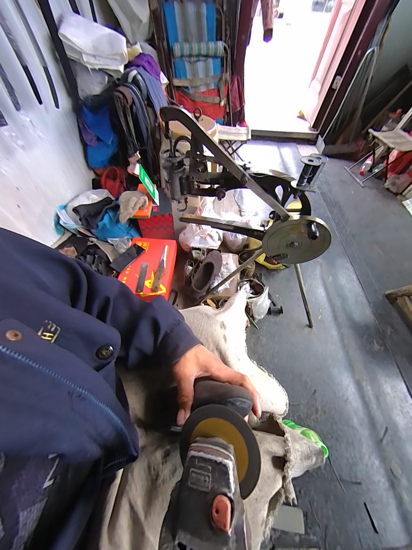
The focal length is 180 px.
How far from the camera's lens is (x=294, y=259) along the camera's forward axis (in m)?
0.534

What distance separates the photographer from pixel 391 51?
1.036m

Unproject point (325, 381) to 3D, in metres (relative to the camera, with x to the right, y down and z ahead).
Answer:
(0.451, 0.403, 0.691)

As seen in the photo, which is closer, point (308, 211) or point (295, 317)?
point (308, 211)

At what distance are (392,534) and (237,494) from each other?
2.517ft

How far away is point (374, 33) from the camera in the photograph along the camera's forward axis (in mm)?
950

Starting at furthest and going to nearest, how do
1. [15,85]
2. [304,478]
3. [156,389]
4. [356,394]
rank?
[356,394], [304,478], [15,85], [156,389]

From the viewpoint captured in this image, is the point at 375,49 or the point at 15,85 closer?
the point at 15,85

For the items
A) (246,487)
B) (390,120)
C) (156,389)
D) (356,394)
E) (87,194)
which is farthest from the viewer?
(390,120)

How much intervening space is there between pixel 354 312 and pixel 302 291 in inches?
14.03

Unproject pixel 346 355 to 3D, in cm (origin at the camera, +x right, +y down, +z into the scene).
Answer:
(57.0, 32.5, 74.0)

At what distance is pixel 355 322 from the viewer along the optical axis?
789mm

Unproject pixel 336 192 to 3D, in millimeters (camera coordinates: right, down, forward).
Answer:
(850, -533, 1189)

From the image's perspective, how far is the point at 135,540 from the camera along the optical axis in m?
0.231

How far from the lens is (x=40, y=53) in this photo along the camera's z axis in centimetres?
47.1

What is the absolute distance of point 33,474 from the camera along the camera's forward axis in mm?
178

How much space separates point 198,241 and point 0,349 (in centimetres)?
75.6

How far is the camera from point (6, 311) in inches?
6.96

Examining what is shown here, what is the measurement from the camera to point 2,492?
156 millimetres

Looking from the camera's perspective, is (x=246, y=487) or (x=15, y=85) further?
(x=15, y=85)

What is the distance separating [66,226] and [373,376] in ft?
4.455

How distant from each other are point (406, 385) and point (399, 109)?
156.0 centimetres

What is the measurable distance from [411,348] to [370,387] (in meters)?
0.262
